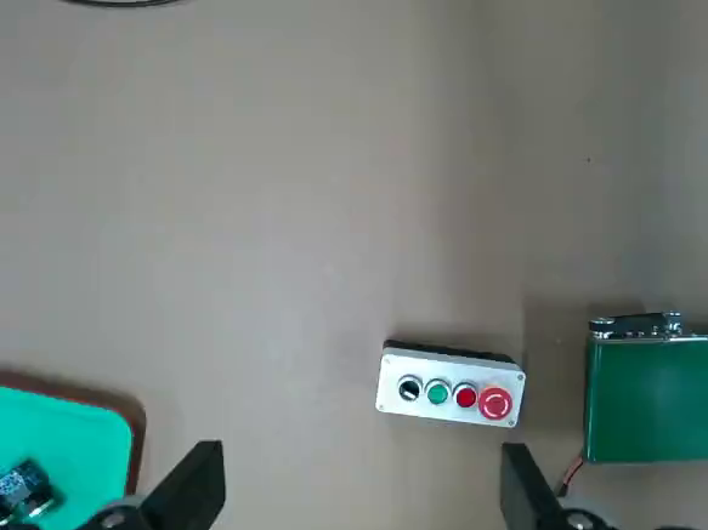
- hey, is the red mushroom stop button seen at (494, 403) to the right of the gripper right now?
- Yep.
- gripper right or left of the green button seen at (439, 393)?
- Left.
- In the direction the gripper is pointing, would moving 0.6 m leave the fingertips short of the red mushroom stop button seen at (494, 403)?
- Nope.
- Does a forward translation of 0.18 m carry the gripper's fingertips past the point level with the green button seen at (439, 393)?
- Nope.
